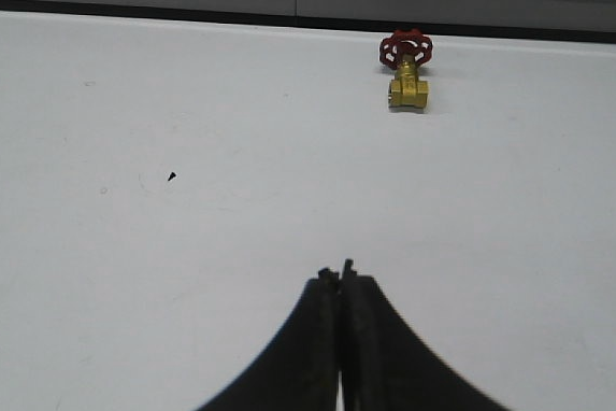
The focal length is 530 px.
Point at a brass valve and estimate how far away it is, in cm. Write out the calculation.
Location: (404, 51)
Endpoints: (403, 106), (406, 32)
Apparent size = √((406 - 403)² + (106 - 32)²) = 74 px
True size ≈ 7.1 cm
Depth = focal length · true size / apparent size = 530 · 7.1 / 74 = 50.9 cm
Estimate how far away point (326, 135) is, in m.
0.466
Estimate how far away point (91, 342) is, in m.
0.327
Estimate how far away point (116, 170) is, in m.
0.423
